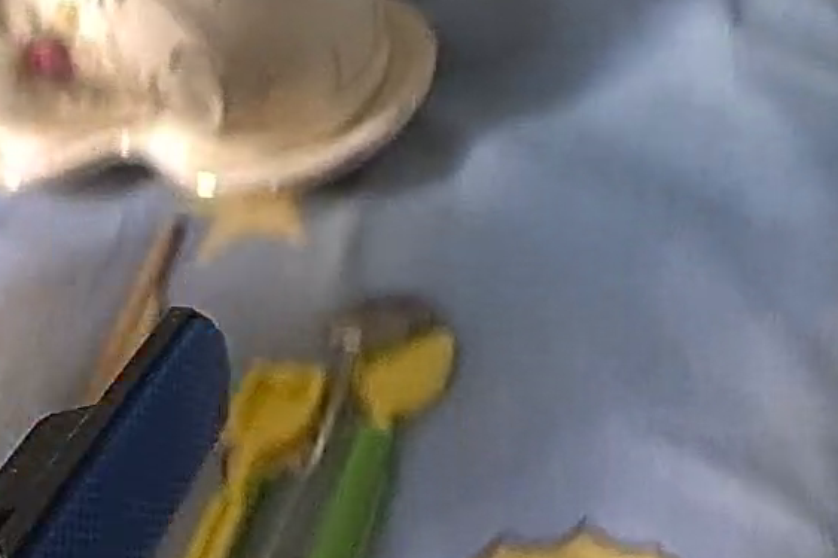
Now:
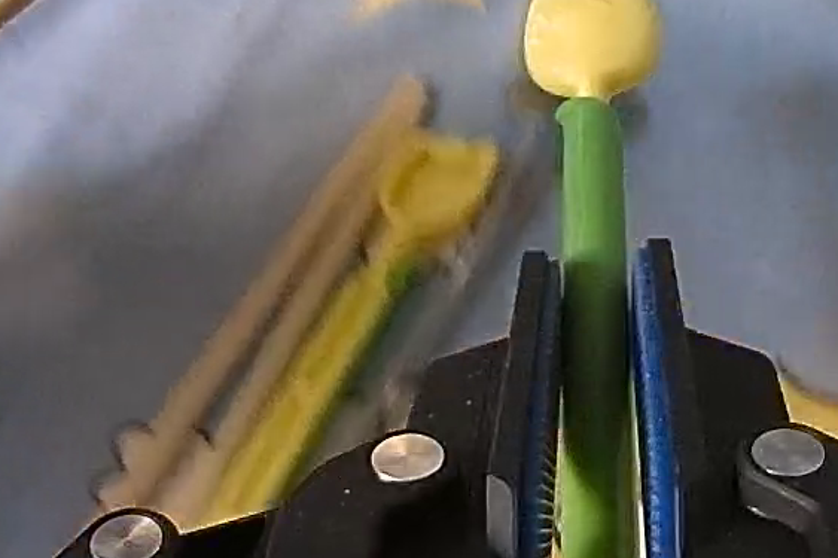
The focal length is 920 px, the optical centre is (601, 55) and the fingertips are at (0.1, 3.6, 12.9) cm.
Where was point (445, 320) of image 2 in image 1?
[301, 520]
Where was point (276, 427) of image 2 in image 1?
out of view
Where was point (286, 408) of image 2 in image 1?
out of view
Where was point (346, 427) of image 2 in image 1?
out of view
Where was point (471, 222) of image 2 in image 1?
[309, 434]
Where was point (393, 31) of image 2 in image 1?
[231, 271]
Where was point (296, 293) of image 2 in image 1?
[176, 514]
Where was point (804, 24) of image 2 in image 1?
[584, 220]
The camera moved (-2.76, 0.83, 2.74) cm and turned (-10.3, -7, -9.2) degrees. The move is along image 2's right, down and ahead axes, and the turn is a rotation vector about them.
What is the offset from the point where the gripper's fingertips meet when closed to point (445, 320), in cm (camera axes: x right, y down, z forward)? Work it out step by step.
In image 1: (301, 520)
Lens distortion: too large to triangulate
Estimated depth ≈ 17.6 cm
Right of the camera ≈ -3.1 cm
Down from the camera ≈ 5.3 cm
From the fingertips = (right, down, depth) − fingertips = (-3.1, 5.3, 17.6) − (0.1, 3.6, 12.9) = (-3.2, 1.7, 4.7) cm
Is that point where the fingertips would close? no
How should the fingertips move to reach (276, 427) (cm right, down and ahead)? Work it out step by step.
In image 1: out of view, so can't triangulate
Estimated depth ≈ 15.5 cm
Right of the camera ≈ -6.1 cm
Down from the camera ≈ 7.0 cm
From the fingertips = (right, down, depth) − fingertips = (-6.1, 7.0, 15.5) − (0.1, 3.6, 12.9) = (-6.2, 3.4, 2.6) cm
Is that point where the fingertips would close? no
